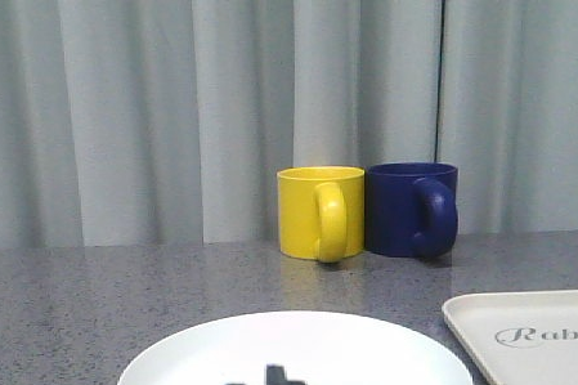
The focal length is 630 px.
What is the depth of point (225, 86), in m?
0.659
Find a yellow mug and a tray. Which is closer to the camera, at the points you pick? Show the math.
Yellow mug: pixel (318, 198), depth: about 58.4 cm
Tray: pixel (576, 361), depth: about 37.8 cm
Comparison: 37.8 < 58.4
Closer to the camera: tray
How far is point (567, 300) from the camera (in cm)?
45.7
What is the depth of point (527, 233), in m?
0.685
